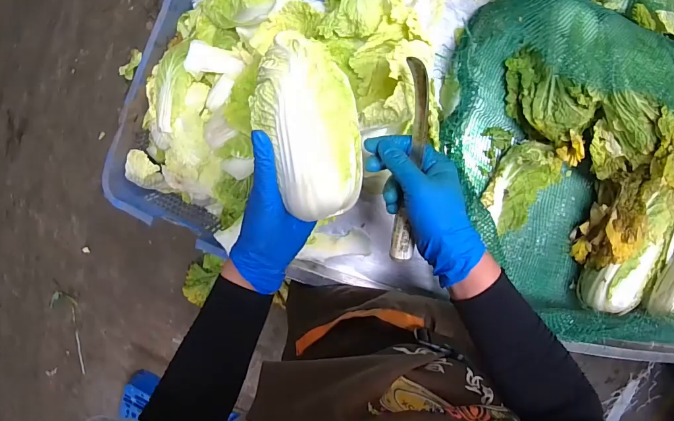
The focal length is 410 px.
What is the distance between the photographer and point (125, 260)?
4.532 ft

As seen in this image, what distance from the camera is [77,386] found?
4.859 feet

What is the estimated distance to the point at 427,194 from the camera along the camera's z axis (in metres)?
0.356

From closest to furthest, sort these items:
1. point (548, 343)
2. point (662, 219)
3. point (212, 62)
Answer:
point (548, 343), point (662, 219), point (212, 62)

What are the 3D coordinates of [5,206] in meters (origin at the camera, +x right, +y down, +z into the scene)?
(-1.408, 0.059, 1.307)

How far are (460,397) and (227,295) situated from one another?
24.8cm

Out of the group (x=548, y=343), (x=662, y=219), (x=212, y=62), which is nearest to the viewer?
(x=548, y=343)

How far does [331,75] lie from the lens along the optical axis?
1.233 ft

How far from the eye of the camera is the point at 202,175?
2.593ft

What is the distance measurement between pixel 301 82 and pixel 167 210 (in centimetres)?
66.0

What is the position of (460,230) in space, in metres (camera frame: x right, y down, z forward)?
(0.109, 0.020, 0.348)

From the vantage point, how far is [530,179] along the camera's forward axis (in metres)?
0.569

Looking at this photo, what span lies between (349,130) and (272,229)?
11.9cm

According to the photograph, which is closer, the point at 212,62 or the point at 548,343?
the point at 548,343

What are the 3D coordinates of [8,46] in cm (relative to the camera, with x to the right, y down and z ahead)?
(-142.6, -64.5, 120.9)

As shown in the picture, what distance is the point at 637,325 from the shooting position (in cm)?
46.1

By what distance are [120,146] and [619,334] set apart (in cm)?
102.3

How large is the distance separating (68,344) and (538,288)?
1.786 meters

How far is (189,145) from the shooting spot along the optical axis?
0.770 metres

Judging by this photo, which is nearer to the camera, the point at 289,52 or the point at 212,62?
the point at 289,52

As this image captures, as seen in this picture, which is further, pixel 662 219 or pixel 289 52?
pixel 662 219

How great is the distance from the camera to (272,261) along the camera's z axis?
392 mm

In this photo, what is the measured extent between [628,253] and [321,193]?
497mm
